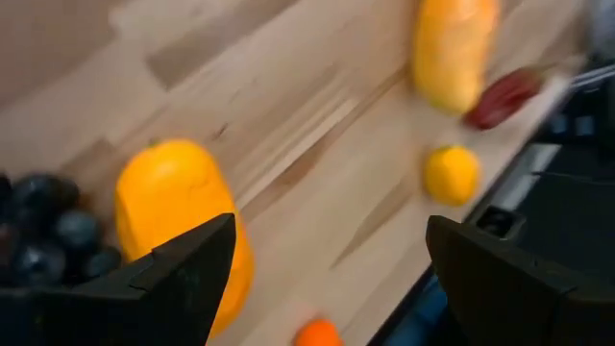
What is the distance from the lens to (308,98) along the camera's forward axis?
222 millimetres

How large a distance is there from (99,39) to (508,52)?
40.4 cm

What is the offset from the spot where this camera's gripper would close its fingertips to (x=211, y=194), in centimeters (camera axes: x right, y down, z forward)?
(-5.9, -1.0, 4.6)

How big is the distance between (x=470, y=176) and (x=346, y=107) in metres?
0.14

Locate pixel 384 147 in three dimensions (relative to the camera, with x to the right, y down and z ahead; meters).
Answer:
(0.067, -0.025, 0.278)

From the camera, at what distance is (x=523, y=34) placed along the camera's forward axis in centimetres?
36.9

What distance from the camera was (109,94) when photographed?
15.5 centimetres

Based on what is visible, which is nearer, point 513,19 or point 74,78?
point 74,78

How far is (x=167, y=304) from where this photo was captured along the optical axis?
0.205 feet

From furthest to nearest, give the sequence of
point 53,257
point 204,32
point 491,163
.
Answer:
point 491,163
point 204,32
point 53,257

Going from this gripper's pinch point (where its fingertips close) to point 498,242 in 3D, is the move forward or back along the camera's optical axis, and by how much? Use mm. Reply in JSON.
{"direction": "back", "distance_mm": 26}

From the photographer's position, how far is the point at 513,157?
1.400ft

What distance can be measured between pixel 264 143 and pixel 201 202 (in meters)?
0.07

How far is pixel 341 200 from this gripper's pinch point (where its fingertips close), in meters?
0.15

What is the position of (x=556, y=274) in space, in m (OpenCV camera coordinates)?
(0.053, 0.021, 0.066)

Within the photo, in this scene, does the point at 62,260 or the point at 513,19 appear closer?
the point at 62,260

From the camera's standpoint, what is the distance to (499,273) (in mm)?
73

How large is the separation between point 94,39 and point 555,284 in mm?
195

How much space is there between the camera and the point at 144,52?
0.524ft

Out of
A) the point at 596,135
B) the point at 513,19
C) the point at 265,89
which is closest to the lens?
the point at 265,89

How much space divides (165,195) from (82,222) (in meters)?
0.04

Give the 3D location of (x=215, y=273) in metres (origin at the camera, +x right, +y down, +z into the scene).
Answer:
(-0.026, 0.027, 0.087)

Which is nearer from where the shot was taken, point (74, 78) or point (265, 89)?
point (74, 78)

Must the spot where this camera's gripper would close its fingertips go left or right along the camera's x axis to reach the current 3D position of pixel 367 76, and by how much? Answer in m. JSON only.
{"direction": "right", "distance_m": 0.036}

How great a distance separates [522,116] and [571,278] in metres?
0.43

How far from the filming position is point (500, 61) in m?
0.35

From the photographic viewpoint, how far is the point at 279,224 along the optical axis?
0.23 meters
